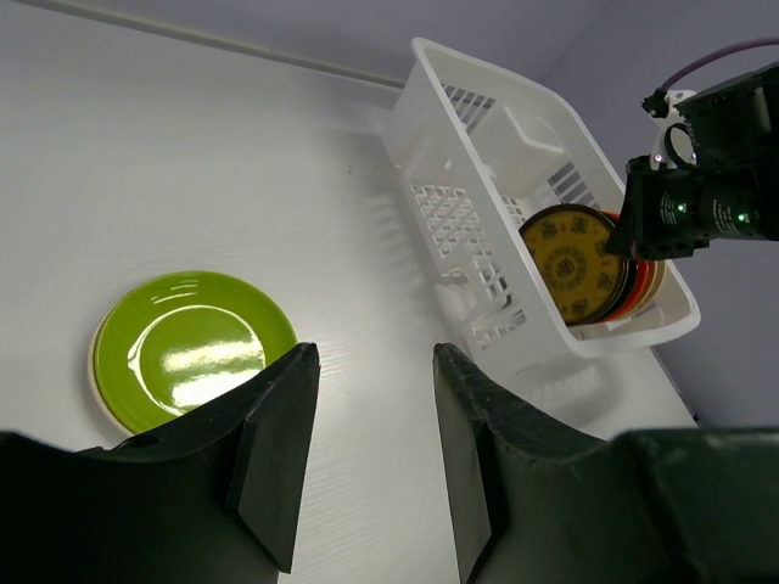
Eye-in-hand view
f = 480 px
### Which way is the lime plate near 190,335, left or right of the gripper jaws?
left

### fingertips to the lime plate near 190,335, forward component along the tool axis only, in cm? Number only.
14.0

